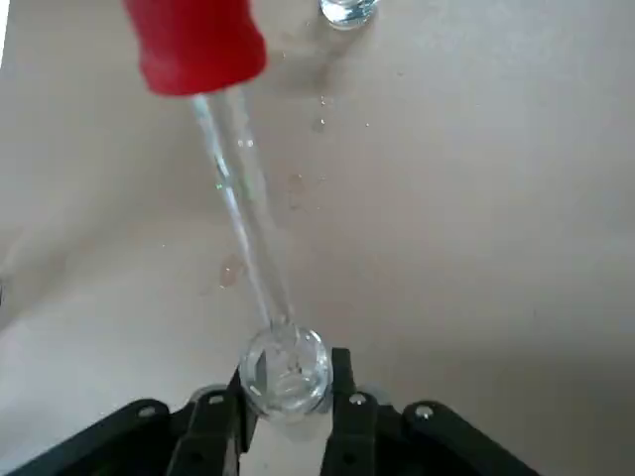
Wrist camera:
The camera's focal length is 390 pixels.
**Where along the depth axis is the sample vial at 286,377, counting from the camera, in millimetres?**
128 millimetres.

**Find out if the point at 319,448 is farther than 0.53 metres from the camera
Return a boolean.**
False

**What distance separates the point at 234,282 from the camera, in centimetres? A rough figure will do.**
35 centimetres.

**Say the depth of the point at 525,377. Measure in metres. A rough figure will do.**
0.30 metres.

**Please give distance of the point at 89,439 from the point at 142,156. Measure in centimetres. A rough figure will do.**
35 centimetres.

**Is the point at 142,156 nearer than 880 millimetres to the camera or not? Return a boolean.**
True

